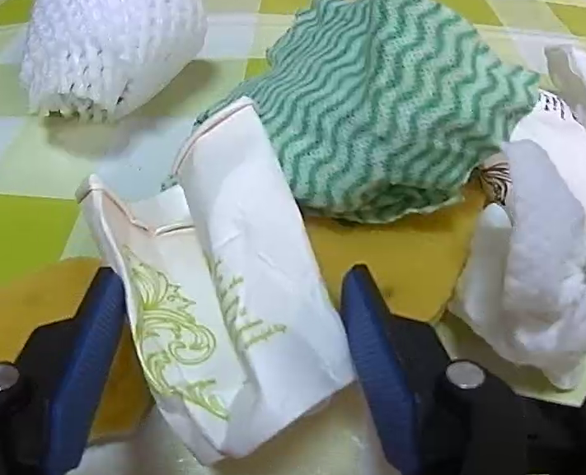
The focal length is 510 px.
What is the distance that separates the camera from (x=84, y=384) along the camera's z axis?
3.41 inches

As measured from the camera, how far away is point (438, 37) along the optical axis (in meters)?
0.125

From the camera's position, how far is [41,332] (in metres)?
0.091

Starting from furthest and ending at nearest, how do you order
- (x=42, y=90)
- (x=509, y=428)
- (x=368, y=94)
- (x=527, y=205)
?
1. (x=42, y=90)
2. (x=368, y=94)
3. (x=527, y=205)
4. (x=509, y=428)

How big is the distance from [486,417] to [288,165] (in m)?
0.093

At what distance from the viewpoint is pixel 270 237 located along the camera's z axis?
0.125 metres

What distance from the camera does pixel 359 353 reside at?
108 mm

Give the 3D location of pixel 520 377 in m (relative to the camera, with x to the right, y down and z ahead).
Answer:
(0.075, 0.048, 0.152)

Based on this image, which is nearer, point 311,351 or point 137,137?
point 311,351

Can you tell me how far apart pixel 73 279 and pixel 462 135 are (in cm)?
11.6

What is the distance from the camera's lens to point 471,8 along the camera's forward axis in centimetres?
32.3

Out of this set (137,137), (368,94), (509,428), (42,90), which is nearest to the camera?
(509,428)

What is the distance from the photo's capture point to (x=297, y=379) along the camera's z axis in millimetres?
110

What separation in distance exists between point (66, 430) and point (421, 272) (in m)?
0.105

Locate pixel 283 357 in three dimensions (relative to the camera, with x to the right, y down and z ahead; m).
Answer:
(-0.002, 0.027, 0.111)

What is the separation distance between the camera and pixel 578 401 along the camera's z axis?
0.146 meters

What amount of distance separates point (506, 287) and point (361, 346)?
0.126ft

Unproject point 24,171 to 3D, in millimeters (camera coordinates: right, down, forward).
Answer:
(-125, -28, 213)

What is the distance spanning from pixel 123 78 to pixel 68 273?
0.095 m

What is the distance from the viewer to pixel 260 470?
13.7cm

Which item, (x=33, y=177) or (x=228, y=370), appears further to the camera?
(x=33, y=177)

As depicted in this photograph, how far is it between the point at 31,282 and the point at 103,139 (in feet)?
0.359

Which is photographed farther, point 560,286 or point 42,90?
point 42,90
